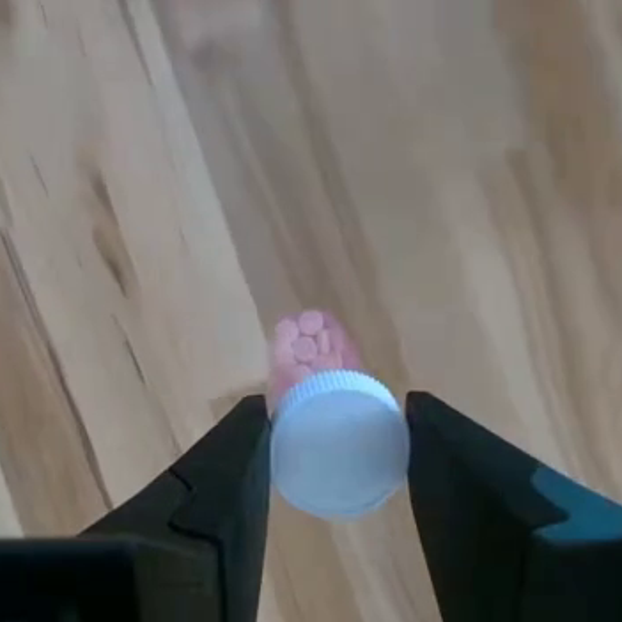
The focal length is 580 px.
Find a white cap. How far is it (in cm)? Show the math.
Pixel: (339, 433)
Edge pixels: (340, 371), (340, 516)
Apparent size = 516 - 371 = 145 px
Physical size ≈ 2.6 cm
Distance from the camera = focal length · physical size / apparent size = 580 · 2.6 / 145 = 10.4 cm
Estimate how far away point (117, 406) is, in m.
0.249
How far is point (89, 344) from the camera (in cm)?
25.0
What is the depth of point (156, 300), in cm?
24.6
